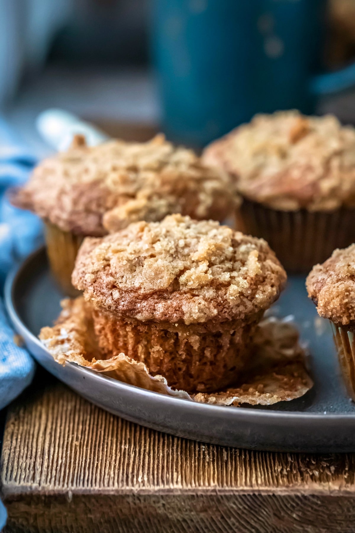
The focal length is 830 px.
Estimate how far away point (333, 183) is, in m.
0.381
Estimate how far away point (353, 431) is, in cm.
27.7
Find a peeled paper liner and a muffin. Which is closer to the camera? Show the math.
Peeled paper liner: at (257, 379), depth: about 31.1 cm
Muffin: at (117, 192), depth: about 35.4 cm
Depths: 31.1 < 35.4
Closer: peeled paper liner
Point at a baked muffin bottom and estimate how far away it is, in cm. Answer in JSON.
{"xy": [181, 349], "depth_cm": 30.3}
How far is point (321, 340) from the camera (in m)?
0.342
